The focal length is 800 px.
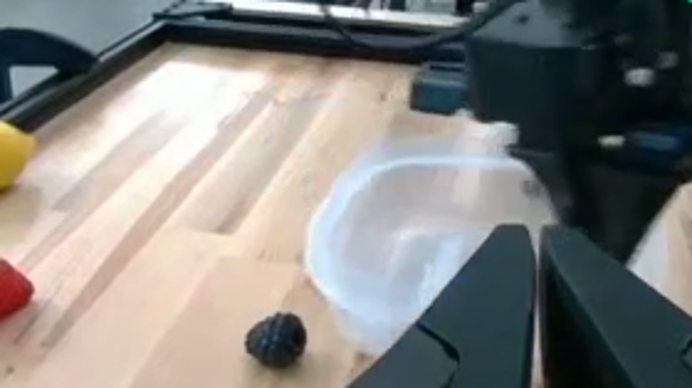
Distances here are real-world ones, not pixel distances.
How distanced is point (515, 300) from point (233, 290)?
348 millimetres

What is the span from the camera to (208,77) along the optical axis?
2.238 feet

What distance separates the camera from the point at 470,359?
0.226 feet

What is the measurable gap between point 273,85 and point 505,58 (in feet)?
1.302

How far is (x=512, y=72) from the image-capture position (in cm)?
29.4

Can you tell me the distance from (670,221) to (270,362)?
27.6 cm

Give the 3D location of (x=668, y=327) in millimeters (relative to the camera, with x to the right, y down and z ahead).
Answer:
(30, 13, 73)

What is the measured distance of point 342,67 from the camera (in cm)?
71.5

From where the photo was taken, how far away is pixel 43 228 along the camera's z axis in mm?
467

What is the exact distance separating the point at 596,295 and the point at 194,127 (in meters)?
0.531

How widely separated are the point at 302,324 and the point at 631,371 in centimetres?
32.0

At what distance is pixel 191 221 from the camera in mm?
474

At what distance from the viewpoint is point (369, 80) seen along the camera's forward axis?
69.3 cm

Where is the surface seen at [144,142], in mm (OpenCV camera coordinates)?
(-133, -36, 568)

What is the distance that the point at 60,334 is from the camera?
1.290 feet

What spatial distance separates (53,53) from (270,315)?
36.3 centimetres

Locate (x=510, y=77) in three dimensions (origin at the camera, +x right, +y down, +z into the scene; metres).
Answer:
(0.062, -0.044, 0.295)

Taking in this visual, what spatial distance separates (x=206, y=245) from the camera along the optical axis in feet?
1.482
